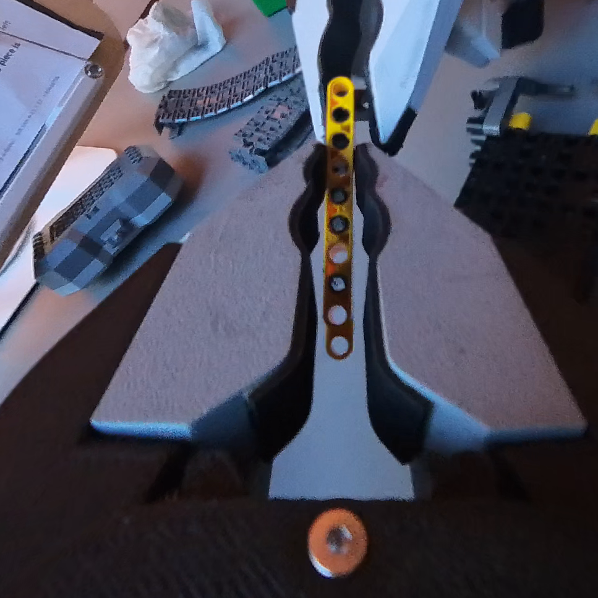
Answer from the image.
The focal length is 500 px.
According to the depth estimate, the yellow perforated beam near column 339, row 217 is 13.7cm from the camera.
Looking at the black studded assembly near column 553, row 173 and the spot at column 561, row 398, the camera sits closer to the spot at column 561, row 398.
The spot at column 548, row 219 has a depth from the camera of 18.0cm.
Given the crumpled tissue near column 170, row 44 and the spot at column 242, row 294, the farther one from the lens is the crumpled tissue near column 170, row 44.
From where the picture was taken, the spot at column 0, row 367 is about 36.0cm away.
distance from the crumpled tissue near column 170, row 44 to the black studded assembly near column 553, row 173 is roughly 35.6cm
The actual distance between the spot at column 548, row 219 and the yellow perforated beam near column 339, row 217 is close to 9.5cm.
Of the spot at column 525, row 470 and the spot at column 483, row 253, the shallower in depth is the spot at column 525, row 470.
